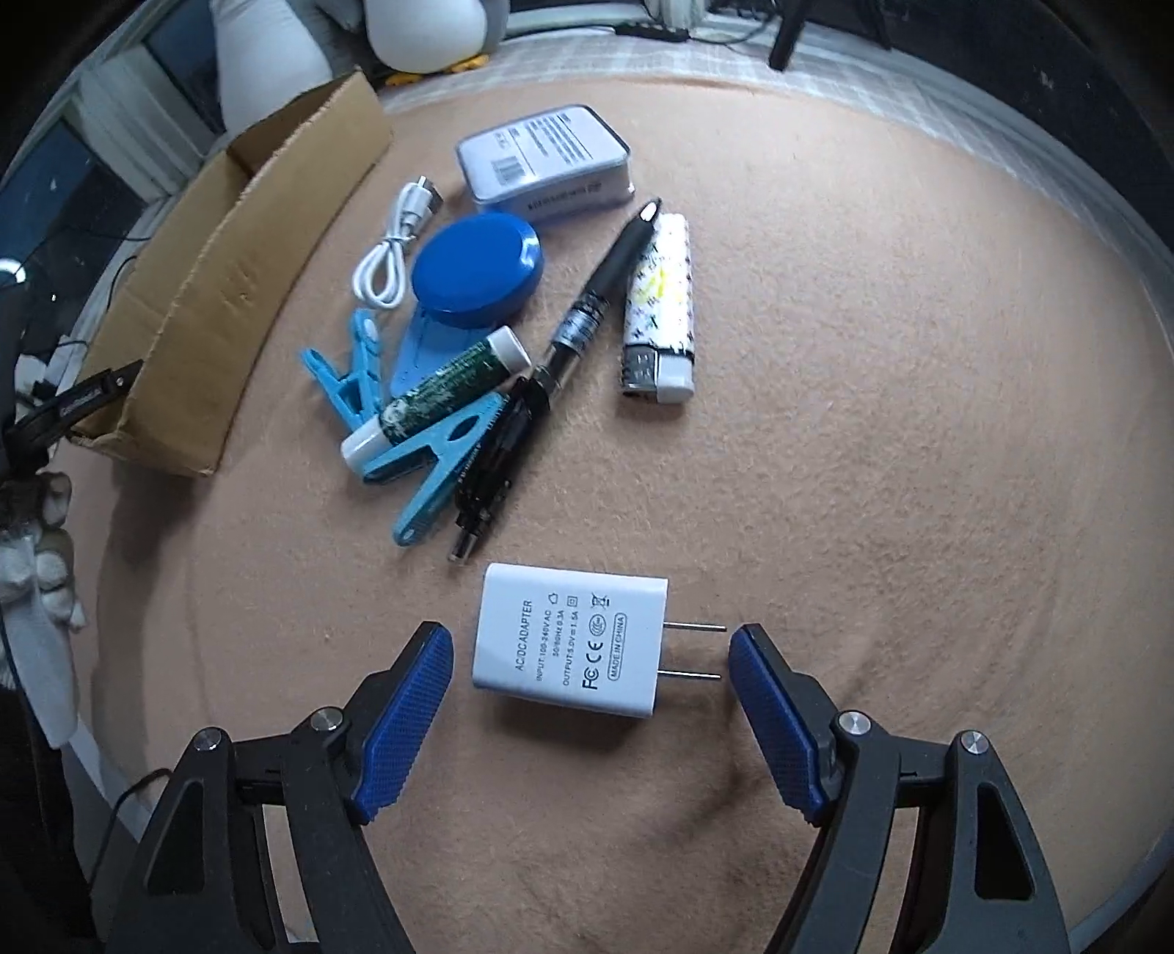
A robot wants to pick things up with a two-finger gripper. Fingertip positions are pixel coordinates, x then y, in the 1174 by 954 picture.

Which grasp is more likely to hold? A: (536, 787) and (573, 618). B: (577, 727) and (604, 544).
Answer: B

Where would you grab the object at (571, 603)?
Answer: [[564, 732], [588, 536]]

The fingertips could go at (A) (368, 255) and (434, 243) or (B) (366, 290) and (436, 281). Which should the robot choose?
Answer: A

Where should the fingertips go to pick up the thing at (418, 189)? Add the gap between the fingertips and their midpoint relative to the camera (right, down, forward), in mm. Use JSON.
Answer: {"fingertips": [[366, 248], [445, 246]], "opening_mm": 49, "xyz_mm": [-87, -123, 172]}

